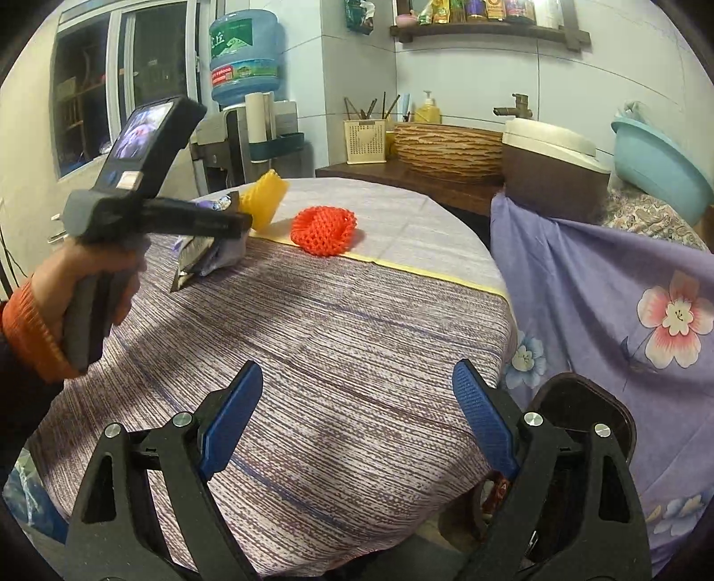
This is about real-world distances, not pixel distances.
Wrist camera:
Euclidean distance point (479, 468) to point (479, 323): 127 mm
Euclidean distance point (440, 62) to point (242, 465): 1219 mm
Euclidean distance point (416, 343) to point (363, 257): 146 mm
